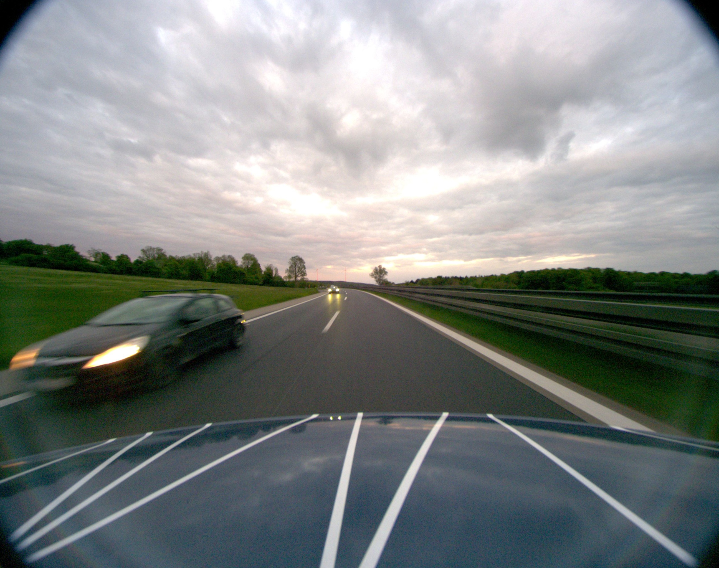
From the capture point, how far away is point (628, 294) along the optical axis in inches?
624

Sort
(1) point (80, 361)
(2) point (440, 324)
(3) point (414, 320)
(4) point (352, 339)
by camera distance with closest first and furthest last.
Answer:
(1) point (80, 361)
(4) point (352, 339)
(2) point (440, 324)
(3) point (414, 320)

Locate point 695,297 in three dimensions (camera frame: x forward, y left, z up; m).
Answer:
(12.76, -16.91, -0.56)

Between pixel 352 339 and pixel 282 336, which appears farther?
pixel 282 336

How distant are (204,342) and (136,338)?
1169 millimetres

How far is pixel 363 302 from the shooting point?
71.8ft

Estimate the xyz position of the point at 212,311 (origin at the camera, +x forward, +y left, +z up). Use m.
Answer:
(5.71, 3.37, -0.56)

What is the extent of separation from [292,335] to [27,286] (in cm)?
4013

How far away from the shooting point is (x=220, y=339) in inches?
220

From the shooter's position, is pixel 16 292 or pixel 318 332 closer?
pixel 318 332

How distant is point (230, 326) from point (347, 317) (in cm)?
702

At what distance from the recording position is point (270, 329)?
1008 cm

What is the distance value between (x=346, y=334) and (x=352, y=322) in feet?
8.50

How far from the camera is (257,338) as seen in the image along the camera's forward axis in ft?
26.8

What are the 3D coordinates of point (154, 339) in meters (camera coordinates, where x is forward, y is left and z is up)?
(4.02, 3.29, -0.83)

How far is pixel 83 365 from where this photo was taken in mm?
3475

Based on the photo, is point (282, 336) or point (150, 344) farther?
point (282, 336)

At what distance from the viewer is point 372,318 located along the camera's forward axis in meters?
12.2

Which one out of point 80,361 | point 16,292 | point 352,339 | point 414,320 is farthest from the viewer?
point 16,292

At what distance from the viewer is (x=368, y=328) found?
9526 millimetres

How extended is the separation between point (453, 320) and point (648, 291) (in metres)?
14.2

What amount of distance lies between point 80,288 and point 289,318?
33840 millimetres

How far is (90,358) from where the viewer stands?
3538 mm
